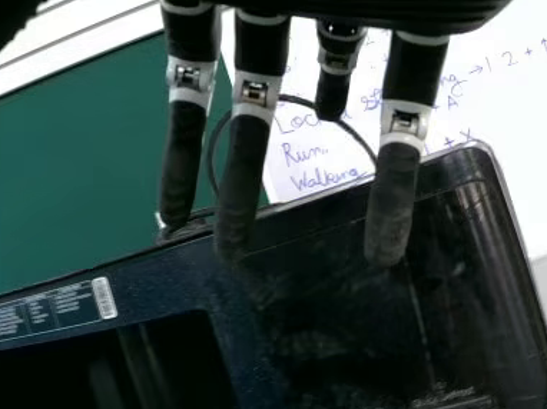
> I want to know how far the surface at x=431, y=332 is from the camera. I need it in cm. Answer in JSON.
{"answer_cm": 18.3}
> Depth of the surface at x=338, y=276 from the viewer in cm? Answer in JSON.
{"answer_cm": 19.6}
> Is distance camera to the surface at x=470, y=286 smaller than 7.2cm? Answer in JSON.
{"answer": false}
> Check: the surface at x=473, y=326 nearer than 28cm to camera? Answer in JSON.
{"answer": true}
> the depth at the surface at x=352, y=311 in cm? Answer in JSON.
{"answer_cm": 19.4}
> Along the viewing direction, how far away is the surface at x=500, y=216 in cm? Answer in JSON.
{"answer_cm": 17.9}
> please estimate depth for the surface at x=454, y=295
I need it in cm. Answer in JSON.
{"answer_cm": 18.0}
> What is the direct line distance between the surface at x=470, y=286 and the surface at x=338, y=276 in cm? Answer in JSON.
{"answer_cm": 4.9}
